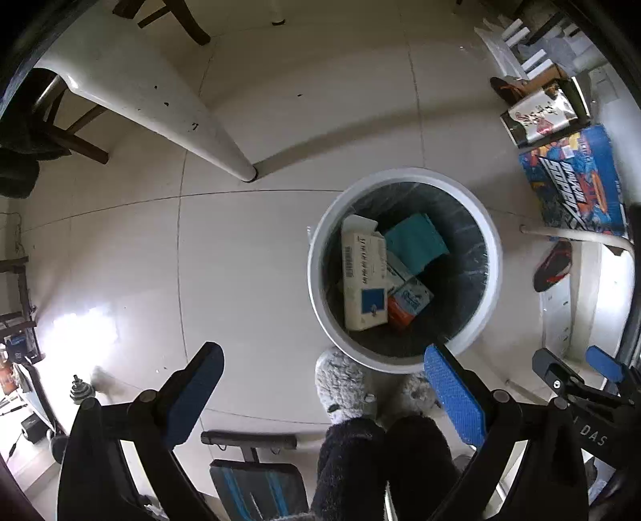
From this vantage point, how far off is pixel x=353, y=187?
A. 7.7cm B. 14.4cm C. 50.3cm D. 26.9cm
Answer: D. 26.9cm
Which one is closer up, the tiled floor near x=248, y=249 or the trash bin near x=497, y=256?
A. the trash bin B. the tiled floor
Answer: A. the trash bin
Please report the distance between the lens and the white table leg near x=224, y=148.
A. 34.7cm B. 22.9cm C. 15.1cm D. 9.9cm
Answer: A. 34.7cm
Depth check: which is nearer the camera, pixel x=496, y=239 or pixel x=249, y=440?
A. pixel x=496, y=239 B. pixel x=249, y=440
Answer: A. pixel x=496, y=239
How far away from the viewer does pixel x=259, y=406 sit?
A. 87.8cm B. 59.2cm C. 39.9cm D. 26.9cm
Answer: B. 59.2cm
How much distance separates the camera from pixel x=256, y=447?
A. 31.4cm B. 57.5cm
Answer: B. 57.5cm
What's the z-distance of pixel x=174, y=301 from the camera?
A. 81.6cm B. 57.4cm
Answer: B. 57.4cm
